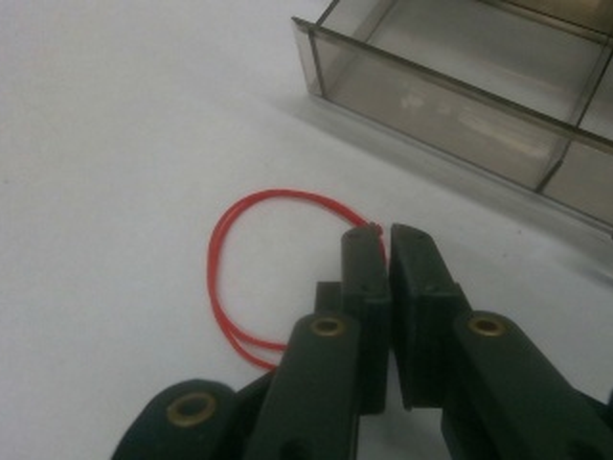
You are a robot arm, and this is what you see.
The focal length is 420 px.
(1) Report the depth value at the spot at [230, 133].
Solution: 13.9 centimeters.
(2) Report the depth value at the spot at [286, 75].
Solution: 14.5 centimeters.
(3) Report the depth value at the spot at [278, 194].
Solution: 12.7 centimeters.
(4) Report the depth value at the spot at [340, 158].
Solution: 12.9 centimeters.
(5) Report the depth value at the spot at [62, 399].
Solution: 11.3 centimeters.
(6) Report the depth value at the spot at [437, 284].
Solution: 7.2 centimeters.
